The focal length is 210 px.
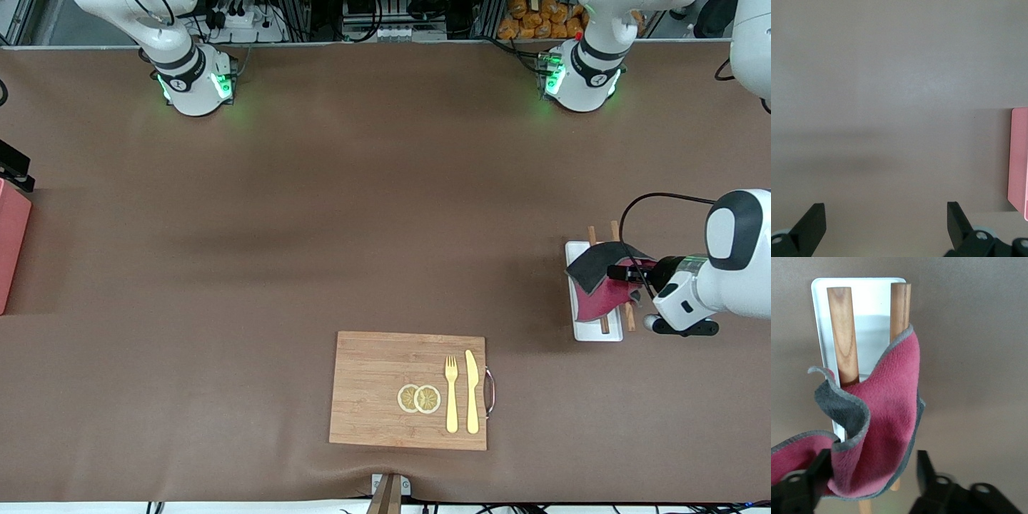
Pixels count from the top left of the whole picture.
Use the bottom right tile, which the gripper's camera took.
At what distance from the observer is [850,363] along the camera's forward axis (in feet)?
0.464

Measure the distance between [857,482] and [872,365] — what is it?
0.547 feet

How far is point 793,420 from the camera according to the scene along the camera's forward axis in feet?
0.996

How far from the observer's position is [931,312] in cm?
26.9

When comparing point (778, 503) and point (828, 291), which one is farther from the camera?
point (828, 291)

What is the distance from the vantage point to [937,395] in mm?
337

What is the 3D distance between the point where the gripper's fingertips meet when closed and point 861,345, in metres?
0.156

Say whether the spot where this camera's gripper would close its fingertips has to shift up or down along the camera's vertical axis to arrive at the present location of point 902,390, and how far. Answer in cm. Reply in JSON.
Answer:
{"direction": "up", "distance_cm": 6.0}

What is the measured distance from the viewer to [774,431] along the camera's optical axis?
12.03 inches

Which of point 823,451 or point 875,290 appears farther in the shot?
point 875,290

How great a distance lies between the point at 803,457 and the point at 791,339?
0.477ft

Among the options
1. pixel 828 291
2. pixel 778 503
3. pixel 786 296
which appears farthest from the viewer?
pixel 786 296

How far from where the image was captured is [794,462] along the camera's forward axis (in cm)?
17.9

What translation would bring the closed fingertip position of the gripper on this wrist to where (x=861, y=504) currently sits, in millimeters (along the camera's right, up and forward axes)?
(-22, -69, 66)

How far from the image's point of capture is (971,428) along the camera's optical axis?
389 millimetres

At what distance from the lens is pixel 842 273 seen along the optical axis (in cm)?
22.6

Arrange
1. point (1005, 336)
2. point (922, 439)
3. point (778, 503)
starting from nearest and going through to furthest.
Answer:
point (778, 503) → point (1005, 336) → point (922, 439)

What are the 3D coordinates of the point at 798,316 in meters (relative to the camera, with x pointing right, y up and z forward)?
(-0.119, 0.081, 0.237)

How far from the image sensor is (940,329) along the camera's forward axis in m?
0.283

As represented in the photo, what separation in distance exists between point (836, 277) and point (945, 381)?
207mm

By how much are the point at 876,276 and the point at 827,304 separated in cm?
6.5

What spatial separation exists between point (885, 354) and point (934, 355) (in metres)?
0.154

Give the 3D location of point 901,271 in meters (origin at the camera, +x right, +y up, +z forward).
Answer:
(0.003, 0.130, 0.238)

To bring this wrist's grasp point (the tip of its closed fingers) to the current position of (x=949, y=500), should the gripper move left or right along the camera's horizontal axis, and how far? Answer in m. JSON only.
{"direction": "right", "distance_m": 0.044}

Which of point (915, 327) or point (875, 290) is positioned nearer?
point (875, 290)

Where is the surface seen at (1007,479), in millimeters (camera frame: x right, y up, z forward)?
(257, -223, 501)

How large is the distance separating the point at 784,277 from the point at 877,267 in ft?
0.331
